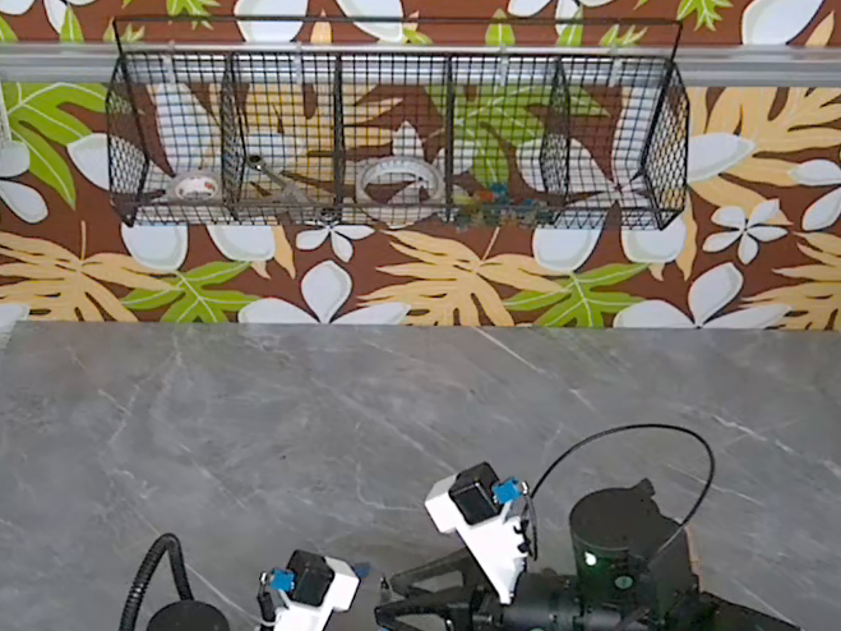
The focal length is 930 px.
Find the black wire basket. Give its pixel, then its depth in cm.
(276, 124), 101.7 cm
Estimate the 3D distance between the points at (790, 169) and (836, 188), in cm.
7.1
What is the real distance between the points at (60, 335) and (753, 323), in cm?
92.9
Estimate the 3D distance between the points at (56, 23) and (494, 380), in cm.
63.4
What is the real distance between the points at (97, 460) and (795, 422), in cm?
84.9
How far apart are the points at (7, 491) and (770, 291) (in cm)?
98.5
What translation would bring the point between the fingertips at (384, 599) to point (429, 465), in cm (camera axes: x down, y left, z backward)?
-8.9, -5.8, -39.6
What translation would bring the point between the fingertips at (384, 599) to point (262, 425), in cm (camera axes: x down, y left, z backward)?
-13.7, 14.4, -42.4
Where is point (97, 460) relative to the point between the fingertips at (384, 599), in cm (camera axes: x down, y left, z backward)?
-9.6, 33.7, -39.6
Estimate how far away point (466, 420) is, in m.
1.151
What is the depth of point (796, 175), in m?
1.071
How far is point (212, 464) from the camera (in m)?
1.109
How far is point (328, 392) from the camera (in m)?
1.182
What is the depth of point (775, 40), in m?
0.946
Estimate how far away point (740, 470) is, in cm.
109.7
